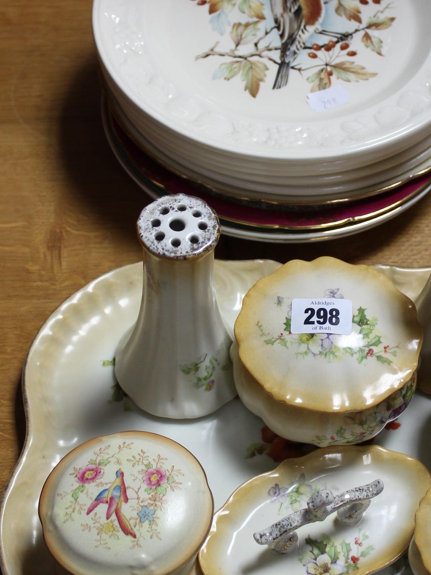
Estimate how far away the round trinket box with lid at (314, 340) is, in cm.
57.7
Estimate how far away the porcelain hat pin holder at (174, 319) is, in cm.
58.9
